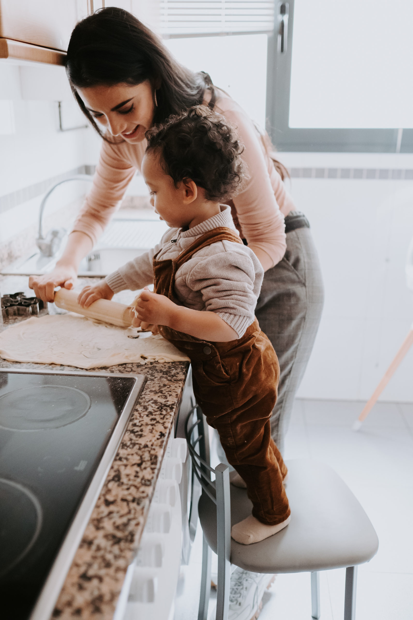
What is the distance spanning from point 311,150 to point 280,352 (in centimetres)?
136

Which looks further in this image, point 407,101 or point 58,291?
point 407,101

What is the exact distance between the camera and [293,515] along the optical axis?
1.08 metres

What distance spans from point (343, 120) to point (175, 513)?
6.67ft

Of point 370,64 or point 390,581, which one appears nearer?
point 390,581

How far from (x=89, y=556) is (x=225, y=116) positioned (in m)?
0.90

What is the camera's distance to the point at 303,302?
1314 millimetres

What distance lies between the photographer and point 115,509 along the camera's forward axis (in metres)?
0.56

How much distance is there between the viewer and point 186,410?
1145mm

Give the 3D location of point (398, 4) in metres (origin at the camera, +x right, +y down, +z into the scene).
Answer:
(0.83, -1.31, 2.10)

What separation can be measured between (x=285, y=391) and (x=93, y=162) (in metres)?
1.65

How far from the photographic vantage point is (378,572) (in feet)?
5.23

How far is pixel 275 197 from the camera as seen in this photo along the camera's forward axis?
1332mm

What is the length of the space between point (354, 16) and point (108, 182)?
150 centimetres

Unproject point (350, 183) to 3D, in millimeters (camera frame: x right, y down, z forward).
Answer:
(683, -598, 2305)

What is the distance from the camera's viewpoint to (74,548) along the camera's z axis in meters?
0.51

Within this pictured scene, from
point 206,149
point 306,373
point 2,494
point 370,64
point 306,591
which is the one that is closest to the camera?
point 2,494

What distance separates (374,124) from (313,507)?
6.01 feet

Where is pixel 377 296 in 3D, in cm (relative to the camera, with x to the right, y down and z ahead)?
(85, -7, 243)

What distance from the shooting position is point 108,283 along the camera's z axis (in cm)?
114

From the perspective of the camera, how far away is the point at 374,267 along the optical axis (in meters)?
2.39

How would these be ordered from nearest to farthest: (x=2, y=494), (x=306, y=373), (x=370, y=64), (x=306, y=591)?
(x=2, y=494), (x=306, y=591), (x=370, y=64), (x=306, y=373)
